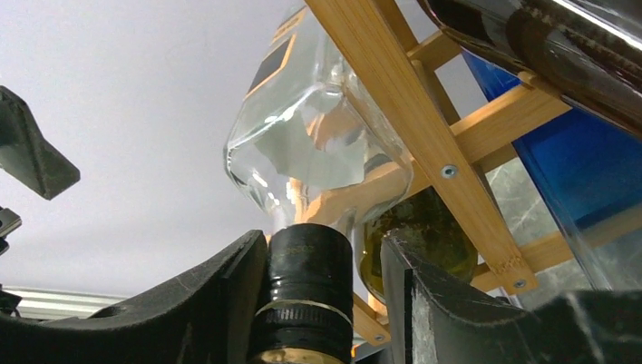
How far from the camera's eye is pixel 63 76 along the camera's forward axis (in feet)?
1.652

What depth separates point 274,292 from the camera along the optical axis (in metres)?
0.109

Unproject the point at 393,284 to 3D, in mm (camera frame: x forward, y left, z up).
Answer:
(104, -20, -27)

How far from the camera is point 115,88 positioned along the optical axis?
508 millimetres

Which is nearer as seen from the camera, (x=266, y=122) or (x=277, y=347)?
(x=277, y=347)

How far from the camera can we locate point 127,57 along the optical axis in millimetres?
489

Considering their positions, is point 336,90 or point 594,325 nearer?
point 594,325

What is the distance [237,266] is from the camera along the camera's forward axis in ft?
0.344

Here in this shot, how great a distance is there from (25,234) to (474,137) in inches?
28.02

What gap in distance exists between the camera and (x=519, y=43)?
0.129 metres

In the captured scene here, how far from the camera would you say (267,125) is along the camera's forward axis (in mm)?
155

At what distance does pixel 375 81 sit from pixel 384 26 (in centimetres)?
2.1

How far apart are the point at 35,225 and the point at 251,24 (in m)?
0.463

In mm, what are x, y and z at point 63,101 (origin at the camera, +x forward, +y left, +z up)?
(518, 330, 103)

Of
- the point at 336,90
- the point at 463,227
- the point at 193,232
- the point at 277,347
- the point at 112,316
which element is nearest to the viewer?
the point at 112,316

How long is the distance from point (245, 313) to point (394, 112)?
0.326 ft

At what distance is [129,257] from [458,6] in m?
0.645

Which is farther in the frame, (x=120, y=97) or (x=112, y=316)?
(x=120, y=97)

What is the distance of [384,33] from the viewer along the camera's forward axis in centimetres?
14.4

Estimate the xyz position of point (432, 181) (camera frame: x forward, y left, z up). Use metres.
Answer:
(0.185, -0.053, 0.000)

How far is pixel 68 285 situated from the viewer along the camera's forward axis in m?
0.686

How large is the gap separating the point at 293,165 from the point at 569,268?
27.4cm

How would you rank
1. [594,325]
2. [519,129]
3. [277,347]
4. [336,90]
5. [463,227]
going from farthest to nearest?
[463,227]
[519,129]
[336,90]
[277,347]
[594,325]
